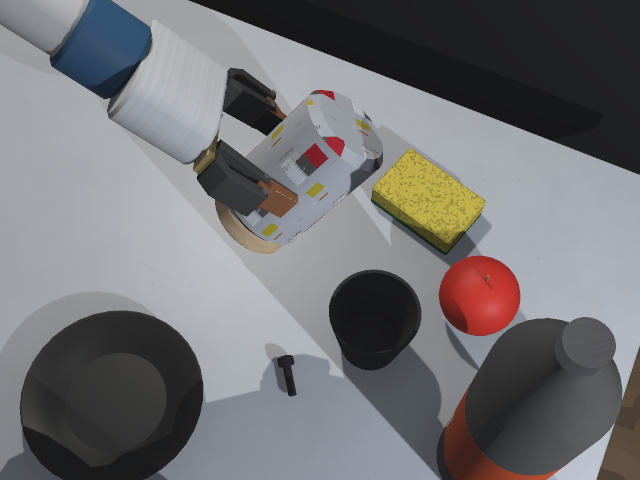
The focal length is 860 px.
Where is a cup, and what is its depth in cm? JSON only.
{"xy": [374, 317], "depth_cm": 81.0}
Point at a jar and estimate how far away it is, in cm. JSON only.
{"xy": [309, 168], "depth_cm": 58.9}
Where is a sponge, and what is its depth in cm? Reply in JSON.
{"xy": [427, 201], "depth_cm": 83.6}
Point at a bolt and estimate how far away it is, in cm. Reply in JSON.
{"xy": [288, 373], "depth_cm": 77.8}
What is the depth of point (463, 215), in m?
0.830
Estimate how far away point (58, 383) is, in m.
0.775
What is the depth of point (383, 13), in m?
1.091
